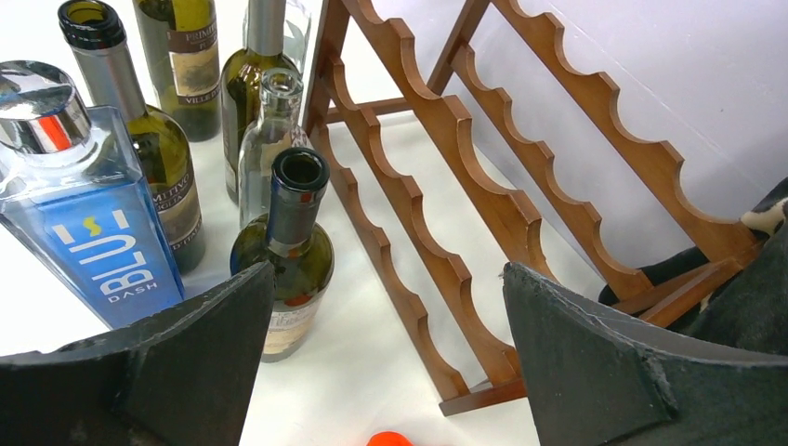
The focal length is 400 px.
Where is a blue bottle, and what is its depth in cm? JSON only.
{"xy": [77, 209], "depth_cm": 19.0}
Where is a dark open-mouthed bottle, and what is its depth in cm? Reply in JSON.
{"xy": [176, 22], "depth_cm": 38.7}
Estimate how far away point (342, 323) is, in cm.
46.9
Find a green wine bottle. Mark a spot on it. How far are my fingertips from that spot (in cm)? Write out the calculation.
Where the fingertips would meet: at (387, 269), depth ≈ 15.0 cm
Green wine bottle: at (282, 239), depth ≈ 24.1 cm
Forward = object depth − fingertip depth = 24.1 − 15.0 = 9.1 cm
Right of the fingertips ≈ -6.4 cm
Down from the fingertips ≈ -0.8 cm
Total distance = √(forward² + right² + down²) = √(9.1² + (-6.4)² + (-0.8)²) = 11.2 cm
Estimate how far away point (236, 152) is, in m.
0.41
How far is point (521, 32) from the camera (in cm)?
47.2
